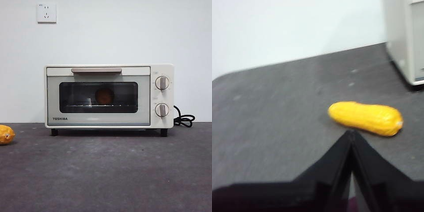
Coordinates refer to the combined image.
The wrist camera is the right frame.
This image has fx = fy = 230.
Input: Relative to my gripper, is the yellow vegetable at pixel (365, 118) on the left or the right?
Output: right
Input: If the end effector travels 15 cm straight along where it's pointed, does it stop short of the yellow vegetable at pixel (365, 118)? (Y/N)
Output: Y
